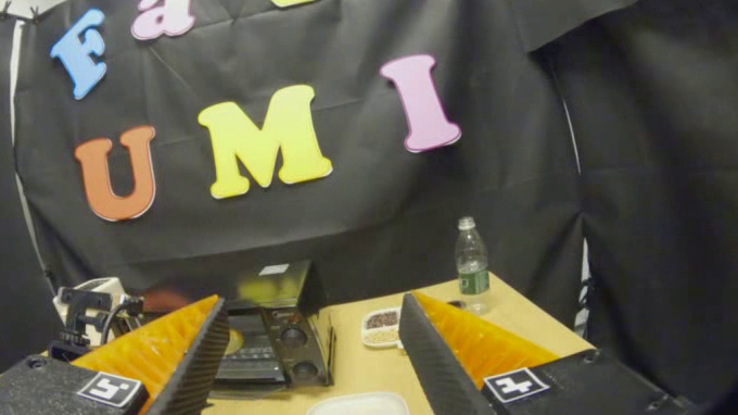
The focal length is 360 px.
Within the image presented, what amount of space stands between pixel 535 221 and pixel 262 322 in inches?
33.32

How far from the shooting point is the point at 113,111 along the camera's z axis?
81.9 cm

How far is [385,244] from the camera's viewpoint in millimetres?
945

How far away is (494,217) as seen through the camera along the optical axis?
97.0 centimetres

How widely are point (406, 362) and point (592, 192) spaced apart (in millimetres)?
793

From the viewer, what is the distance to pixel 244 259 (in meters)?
0.915

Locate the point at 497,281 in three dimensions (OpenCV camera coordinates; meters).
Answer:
(0.306, 0.203, 0.756)

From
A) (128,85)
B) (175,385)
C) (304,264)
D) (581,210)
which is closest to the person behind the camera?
(175,385)

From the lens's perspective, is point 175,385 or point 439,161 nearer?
point 175,385

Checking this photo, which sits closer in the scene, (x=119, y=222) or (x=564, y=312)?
(x=119, y=222)

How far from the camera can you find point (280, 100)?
899 mm

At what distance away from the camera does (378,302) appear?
800 mm

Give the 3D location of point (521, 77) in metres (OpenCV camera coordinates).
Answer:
(0.496, -0.432, 0.932)

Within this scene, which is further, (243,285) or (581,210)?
(581,210)

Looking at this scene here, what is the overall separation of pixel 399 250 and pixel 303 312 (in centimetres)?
51.7

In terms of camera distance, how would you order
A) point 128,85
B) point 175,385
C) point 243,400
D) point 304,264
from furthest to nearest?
point 128,85 → point 304,264 → point 243,400 → point 175,385

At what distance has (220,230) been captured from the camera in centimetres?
90.5

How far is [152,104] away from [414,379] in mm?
1037

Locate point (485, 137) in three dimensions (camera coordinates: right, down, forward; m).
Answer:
(0.347, -0.219, 0.950)

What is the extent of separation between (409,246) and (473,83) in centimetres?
57.1

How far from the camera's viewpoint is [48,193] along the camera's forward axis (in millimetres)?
797

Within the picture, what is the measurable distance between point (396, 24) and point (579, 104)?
0.622m

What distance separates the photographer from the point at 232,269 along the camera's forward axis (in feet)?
3.000
